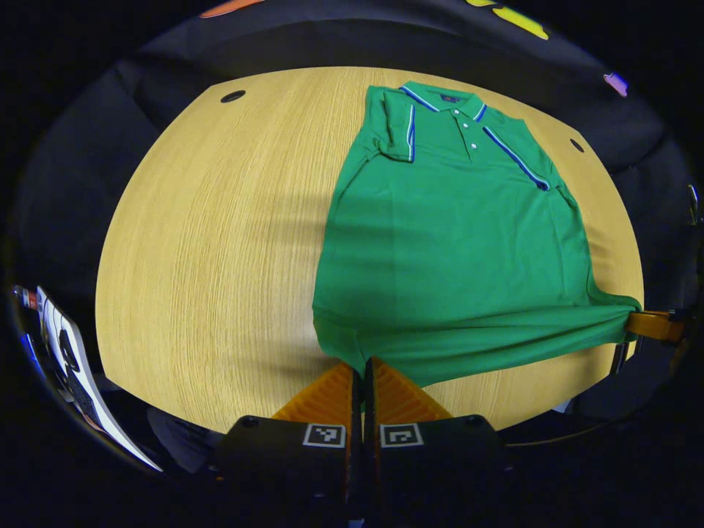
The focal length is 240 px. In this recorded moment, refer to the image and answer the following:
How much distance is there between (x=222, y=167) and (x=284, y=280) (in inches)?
7.75

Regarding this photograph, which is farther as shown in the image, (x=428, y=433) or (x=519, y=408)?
(x=519, y=408)

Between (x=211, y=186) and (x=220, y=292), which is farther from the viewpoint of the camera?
(x=211, y=186)

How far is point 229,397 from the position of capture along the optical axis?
0.575 feet

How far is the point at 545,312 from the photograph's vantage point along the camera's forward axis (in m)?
0.196

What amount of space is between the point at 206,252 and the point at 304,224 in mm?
112

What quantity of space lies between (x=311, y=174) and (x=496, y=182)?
0.233 m

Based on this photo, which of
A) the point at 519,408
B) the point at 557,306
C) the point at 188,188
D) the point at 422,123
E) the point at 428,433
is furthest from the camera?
the point at 422,123

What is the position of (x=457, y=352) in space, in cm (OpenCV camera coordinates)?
(9.7, 9.3, 18.7)

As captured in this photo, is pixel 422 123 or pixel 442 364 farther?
pixel 422 123

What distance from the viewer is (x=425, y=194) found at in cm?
23.8

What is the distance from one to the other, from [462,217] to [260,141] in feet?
0.925

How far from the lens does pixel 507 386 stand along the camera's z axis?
0.587 feet

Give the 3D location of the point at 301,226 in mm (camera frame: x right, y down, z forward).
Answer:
(-50, -41, 225)

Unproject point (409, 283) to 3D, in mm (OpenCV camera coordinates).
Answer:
(53, 20, 210)

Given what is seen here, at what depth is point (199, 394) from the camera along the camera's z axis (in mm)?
172

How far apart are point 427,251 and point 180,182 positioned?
335mm

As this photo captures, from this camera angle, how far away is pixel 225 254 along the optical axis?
0.704 ft

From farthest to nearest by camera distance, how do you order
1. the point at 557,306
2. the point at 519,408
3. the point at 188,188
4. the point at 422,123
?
the point at 422,123
the point at 188,188
the point at 557,306
the point at 519,408

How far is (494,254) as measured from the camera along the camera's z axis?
21.9cm

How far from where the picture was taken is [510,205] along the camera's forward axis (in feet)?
0.781

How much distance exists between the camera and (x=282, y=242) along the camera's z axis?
22.0 cm

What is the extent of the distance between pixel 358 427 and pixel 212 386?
0.189 meters
